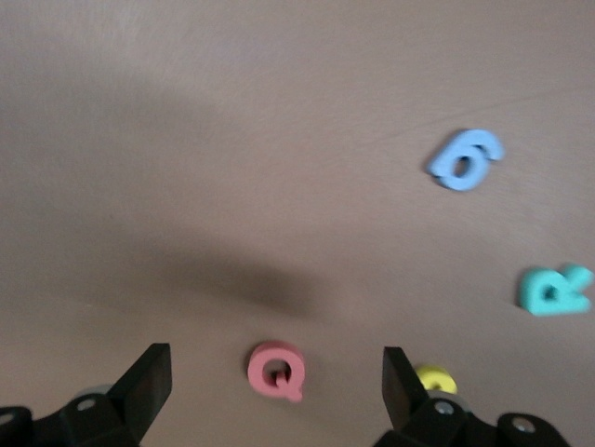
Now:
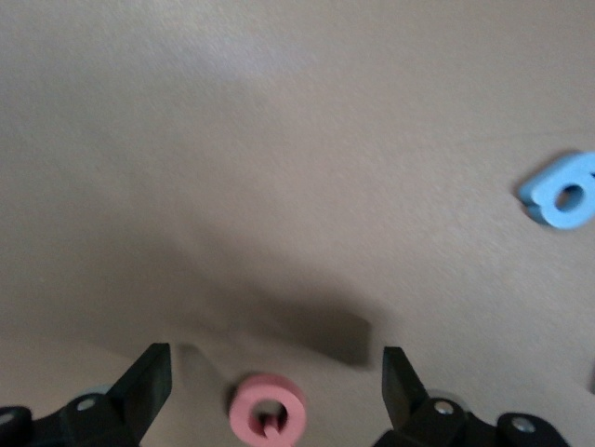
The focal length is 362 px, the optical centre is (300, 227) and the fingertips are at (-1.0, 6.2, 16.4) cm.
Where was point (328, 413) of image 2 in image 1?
[322, 361]
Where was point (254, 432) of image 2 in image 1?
[268, 384]
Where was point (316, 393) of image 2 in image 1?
[309, 347]
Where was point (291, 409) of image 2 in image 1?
[293, 364]
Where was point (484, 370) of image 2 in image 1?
[434, 307]
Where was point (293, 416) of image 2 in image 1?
[295, 369]
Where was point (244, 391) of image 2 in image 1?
[255, 355]
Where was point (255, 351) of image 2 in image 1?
[257, 326]
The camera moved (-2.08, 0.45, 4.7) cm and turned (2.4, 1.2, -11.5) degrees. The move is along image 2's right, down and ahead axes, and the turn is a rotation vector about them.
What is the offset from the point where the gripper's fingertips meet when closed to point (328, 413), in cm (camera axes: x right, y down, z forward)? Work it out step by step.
In image 1: (322, 361)
Lens distortion: small
Corrected for the turn = (322, 361) rotated by (-2.4, -1.2, 11.5) degrees = (286, 379)
Shift in x = 286 - 328 = -42 px
Pixels from centre = 286 - 300 = -14 px
Depth = (focal length * move right - pixels from centre * move ahead) / shift = (362 * (-2.08) - (-14) * 4.7) / (-42) = (-752.96 - (-65.8)) / (-42) = -687.16 / (-42) = 16.4 cm
Right of the camera = (x - centre x) * depth / focal length = (328 - 300) * 16.4 / 362 = 1.3 cm
Down from the camera = (y - centre y) * depth / focal length = (413 - 227) * 16.4 / 362 = 8.4 cm
From the fingertips = (right, down, depth) - fingertips = (1.3, 8.4, 16.4) - (-1.0, 6.2, 16.4) = (2.3, 2.2, 0.0) cm
Would the fingertips close on that exact spot? no
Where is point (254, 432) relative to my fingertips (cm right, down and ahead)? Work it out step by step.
In image 1: (268, 384)
Lens distortion: small
Corrected for the turn = (268, 384) rotated by (-2.4, -1.2, 11.5) degrees = (227, 392)
Shift in y = 392 - 432 = -40 px
Pixels from centre = 392 - 227 = 165 px
Depth = (focal length * move down - pixels from centre * move ahead) / shift = (362 * 0.45 - 165 * 4.7) / (-40) = (162.9 - 775.5) / (-40) = -612.6 / (-40) = 15.3 cm
Right of the camera = (x - centre x) * depth / focal length = (254 - 300) * 15.3 / 362 = -1.9 cm
Down from the camera = (y - centre y) * depth / focal length = (432 - 227) * 15.3 / 362 = 8.7 cm
From the fingertips = (right, down, depth) - fingertips = (-1.9, 8.7, 15.3) - (-1.0, 6.2, 16.4) = (-0.9, 2.5, -1.1) cm
Would the fingertips close on that exact spot? no
